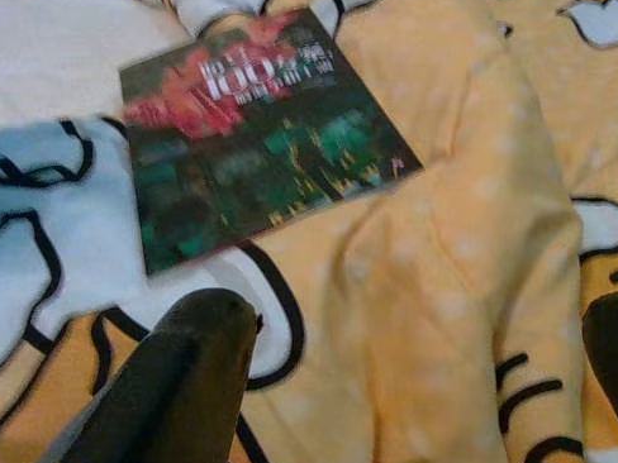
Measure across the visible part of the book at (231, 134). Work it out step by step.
Physical span: about 13.5 cm
Opposite edges: (133, 173), (363, 84)
Apparent span = sqrt((363 - 133)^2 + (173 - 84)^2) = 247 px
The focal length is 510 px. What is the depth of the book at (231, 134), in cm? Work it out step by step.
Distance from the camera = focal length * physical span / apparent span = 510 * 13.5 / 247 = 27.9 cm
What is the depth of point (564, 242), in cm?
21.4
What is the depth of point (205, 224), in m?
0.242
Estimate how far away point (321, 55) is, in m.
0.316
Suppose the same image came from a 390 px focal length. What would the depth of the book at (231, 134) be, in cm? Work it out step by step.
Distance from the camera = focal length * physical span / apparent span = 390 * 13.5 / 247 = 21.3 cm
